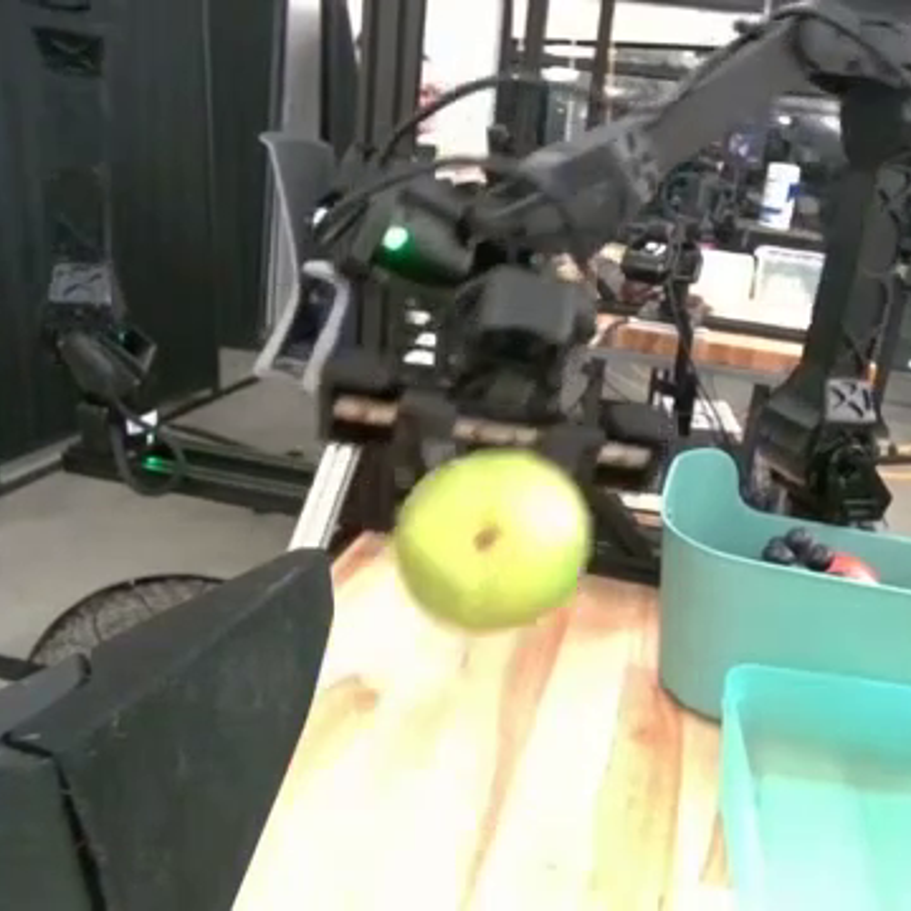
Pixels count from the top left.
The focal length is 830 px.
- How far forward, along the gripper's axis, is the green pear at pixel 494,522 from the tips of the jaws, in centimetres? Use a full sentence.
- Measured along the approach axis, the fingertips are short of the green pear at pixel 494,522 by 20.6 cm.
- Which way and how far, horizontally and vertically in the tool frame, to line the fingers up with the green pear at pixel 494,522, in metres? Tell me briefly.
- Go 0.042 m to the left and 0.089 m down.
